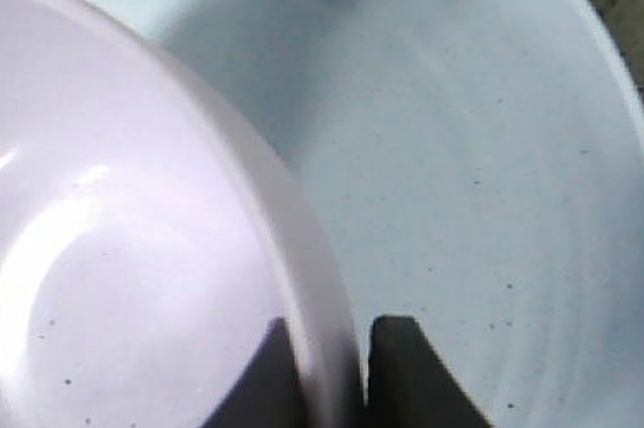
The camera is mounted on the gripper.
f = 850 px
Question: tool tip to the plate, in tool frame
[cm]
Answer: 3.2 cm to the right, 0.9 cm up, 8.7 cm forward

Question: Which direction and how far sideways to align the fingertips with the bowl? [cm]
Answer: 6.7 cm to the left

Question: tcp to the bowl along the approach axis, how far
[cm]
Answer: 4.6 cm

